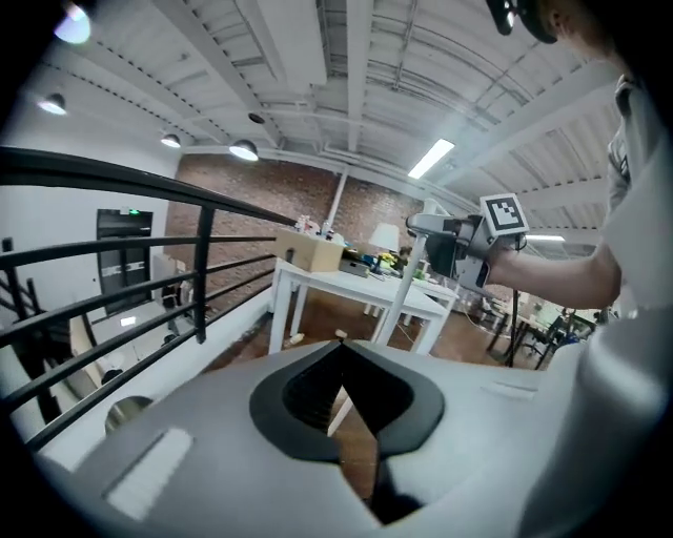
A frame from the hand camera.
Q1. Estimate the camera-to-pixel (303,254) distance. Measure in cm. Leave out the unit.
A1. 65

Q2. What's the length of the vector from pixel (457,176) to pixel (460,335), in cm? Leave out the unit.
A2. 282

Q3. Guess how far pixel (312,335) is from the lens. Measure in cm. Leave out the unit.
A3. 142

